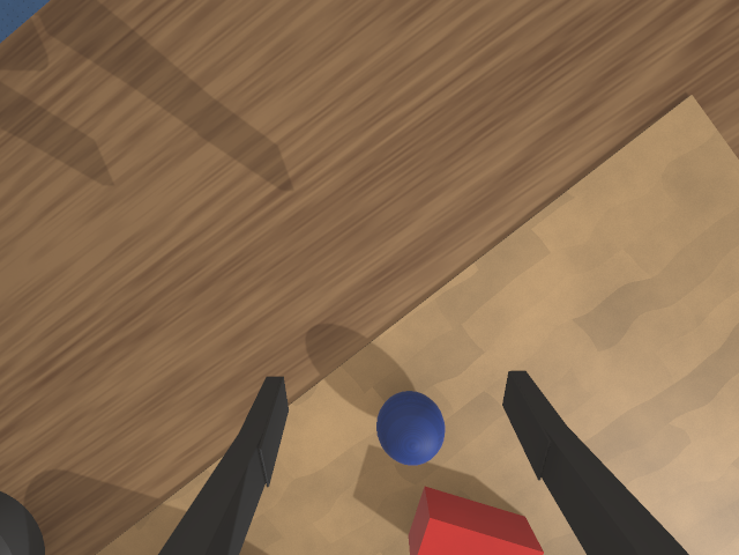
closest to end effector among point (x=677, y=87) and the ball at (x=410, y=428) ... the ball at (x=410, y=428)
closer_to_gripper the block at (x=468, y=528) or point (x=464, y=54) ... the block at (x=468, y=528)
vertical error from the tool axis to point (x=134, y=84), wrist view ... up by 5 inches
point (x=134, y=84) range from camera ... 8 inches
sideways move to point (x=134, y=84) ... left by 6 inches
